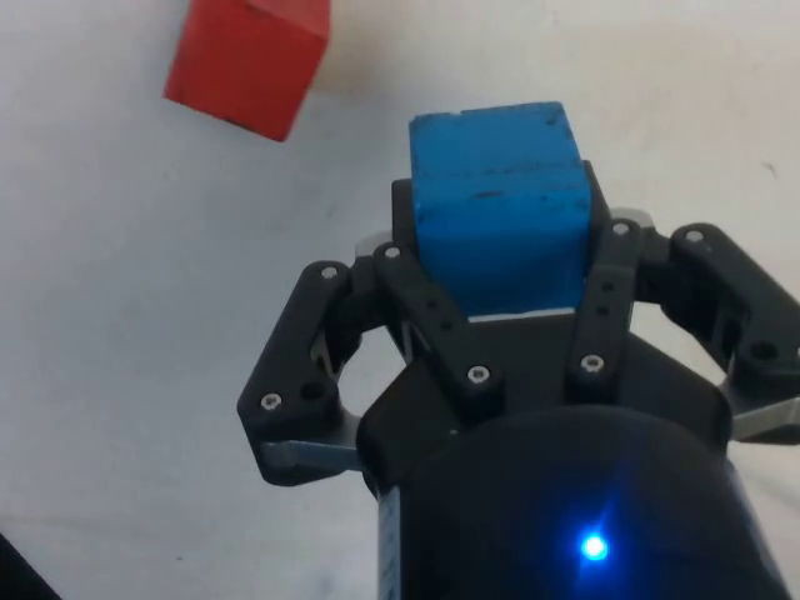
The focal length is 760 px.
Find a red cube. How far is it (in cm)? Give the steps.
Position in the image: (249, 60)
Endpoints: (183, 28), (314, 74)
Size in pixels = √((314 − 183)² + (74 − 28)²) = 139 px
Physical size ≈ 4.8 cm
Distance from the camera = focal length × physical size / size in pixels = 760 × 4.8 / 139 = 26.2 cm
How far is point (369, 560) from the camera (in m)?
0.664
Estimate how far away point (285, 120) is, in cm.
30.2
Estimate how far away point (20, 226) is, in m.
0.390
